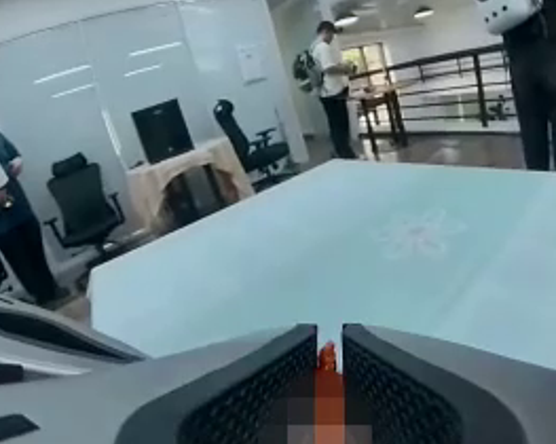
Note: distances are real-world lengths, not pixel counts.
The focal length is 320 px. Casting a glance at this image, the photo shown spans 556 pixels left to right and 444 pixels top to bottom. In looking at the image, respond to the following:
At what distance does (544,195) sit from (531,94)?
4.559 feet

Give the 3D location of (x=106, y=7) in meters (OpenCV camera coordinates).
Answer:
(-1.845, -2.088, 2.721)

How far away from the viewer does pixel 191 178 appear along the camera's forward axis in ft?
10.727

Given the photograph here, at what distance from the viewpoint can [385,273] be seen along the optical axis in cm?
42.7

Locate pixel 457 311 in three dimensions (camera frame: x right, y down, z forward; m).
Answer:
(0.193, 0.105, 0.318)

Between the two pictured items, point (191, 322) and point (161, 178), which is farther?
point (161, 178)

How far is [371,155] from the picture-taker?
3.540 meters

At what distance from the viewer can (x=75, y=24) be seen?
2.646 m

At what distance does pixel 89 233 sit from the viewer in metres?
2.545

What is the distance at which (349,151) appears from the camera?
3.470 metres

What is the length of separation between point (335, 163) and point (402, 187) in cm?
35.5

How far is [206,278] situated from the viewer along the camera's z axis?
582 millimetres

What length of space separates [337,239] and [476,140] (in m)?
3.116

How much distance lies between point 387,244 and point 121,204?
330.5cm

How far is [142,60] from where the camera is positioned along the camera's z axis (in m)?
3.027

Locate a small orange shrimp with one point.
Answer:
[326, 379]

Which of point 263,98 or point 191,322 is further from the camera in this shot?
point 263,98

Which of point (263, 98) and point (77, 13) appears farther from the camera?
point (263, 98)
